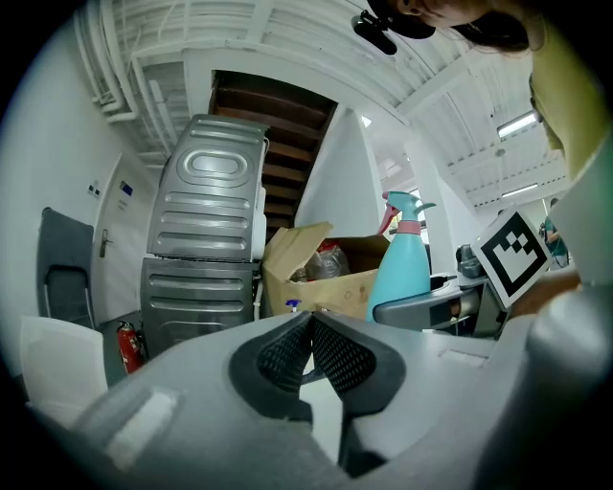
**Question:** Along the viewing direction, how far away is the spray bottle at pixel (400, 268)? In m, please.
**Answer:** 0.145 m.

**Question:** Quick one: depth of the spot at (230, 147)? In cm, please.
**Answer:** 61.5 cm.

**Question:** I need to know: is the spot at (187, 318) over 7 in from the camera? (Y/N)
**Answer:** Y.

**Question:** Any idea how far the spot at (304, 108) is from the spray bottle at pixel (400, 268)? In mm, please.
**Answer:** 1695 mm.

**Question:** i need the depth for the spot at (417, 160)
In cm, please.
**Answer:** 131.8 cm.

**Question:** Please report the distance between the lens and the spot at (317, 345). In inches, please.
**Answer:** 3.8 in.

